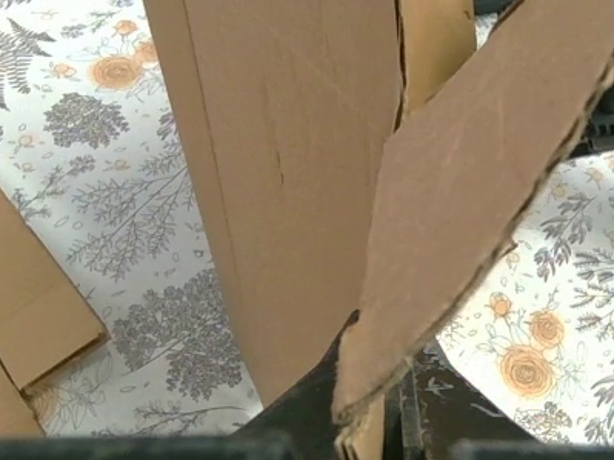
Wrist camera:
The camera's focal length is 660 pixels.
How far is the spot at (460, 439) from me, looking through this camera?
0.075 m
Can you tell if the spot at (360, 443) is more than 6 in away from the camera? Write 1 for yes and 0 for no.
0
